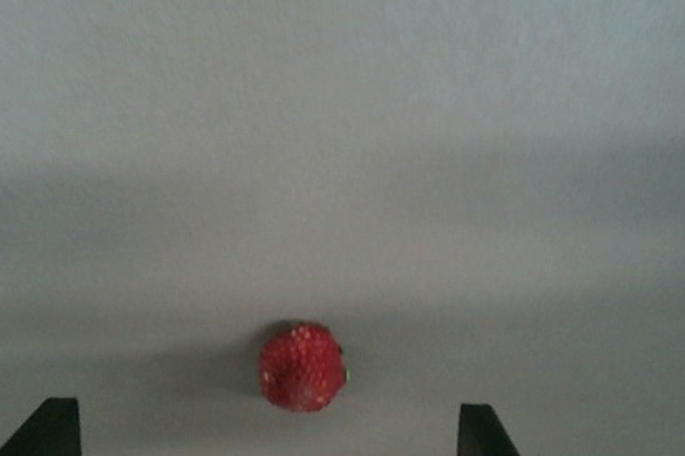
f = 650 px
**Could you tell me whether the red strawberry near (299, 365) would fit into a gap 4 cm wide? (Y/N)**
Y.

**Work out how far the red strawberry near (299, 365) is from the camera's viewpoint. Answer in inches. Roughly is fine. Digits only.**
8

